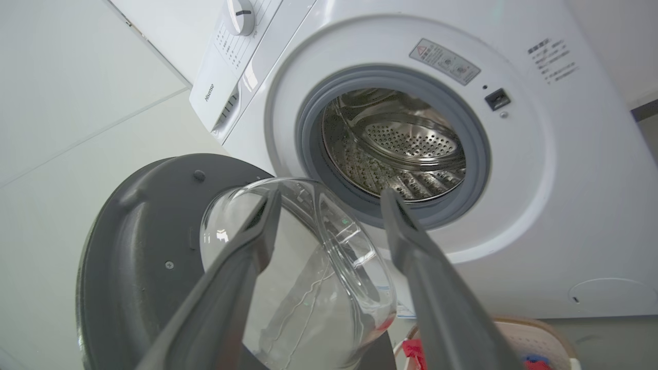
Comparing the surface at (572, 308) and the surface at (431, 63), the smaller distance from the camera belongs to the surface at (431, 63).
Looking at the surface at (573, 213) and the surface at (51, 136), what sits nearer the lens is the surface at (573, 213).
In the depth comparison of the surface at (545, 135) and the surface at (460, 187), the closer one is the surface at (545, 135).
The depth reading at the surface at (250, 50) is 16 inches.
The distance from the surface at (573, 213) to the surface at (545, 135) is 5 inches.
